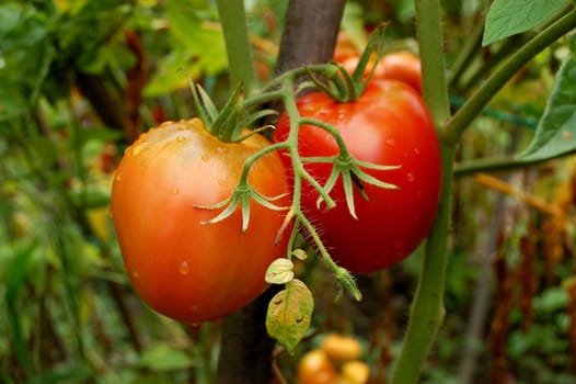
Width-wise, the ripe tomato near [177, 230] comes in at 7 centimetres.
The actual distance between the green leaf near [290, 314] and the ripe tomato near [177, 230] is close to 6 centimetres.
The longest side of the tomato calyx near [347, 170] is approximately 4 centimetres.
